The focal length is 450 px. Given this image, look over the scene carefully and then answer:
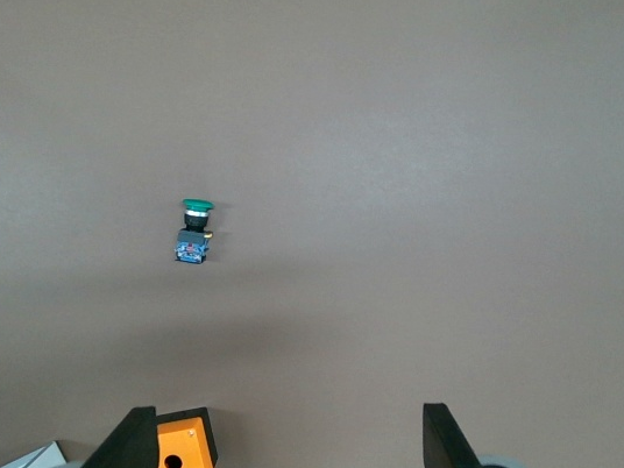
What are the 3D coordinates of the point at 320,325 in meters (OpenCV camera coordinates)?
(0.012, 0.122, 0.596)

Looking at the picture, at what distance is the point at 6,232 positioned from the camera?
59.1cm

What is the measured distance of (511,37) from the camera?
57.3cm

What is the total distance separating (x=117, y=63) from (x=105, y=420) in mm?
471

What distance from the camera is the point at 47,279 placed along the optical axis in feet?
1.949

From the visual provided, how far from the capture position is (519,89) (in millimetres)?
577

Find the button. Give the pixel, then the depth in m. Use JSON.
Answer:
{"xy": [195, 228], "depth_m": 0.573}

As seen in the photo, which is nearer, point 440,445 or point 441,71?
point 440,445

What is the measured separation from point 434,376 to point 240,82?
18.25 inches

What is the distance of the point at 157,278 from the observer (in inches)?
23.39

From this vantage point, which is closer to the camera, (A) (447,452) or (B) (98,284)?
(A) (447,452)

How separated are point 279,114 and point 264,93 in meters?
0.032

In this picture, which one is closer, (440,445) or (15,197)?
(440,445)

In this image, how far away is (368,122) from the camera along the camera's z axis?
0.581m

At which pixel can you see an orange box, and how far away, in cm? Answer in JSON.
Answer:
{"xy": [183, 456], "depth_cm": 54.1}

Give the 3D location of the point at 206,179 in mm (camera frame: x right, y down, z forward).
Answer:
(-136, -70, 587)

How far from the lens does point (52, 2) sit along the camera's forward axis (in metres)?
0.573

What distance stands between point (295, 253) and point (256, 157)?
13.3cm

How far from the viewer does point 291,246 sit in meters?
0.590
